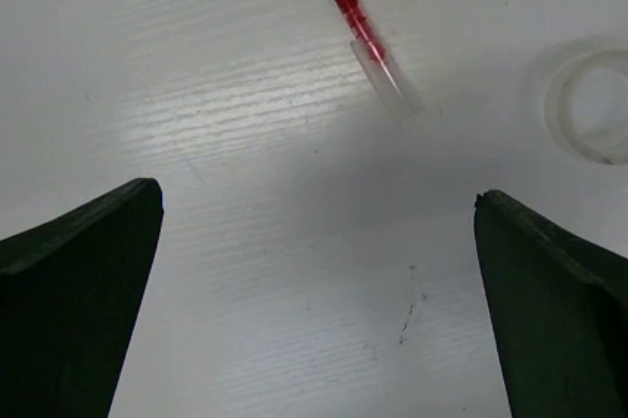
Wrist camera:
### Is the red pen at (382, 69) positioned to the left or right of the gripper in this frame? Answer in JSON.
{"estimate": "right"}

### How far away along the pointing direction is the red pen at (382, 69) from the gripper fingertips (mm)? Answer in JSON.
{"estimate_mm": 115}

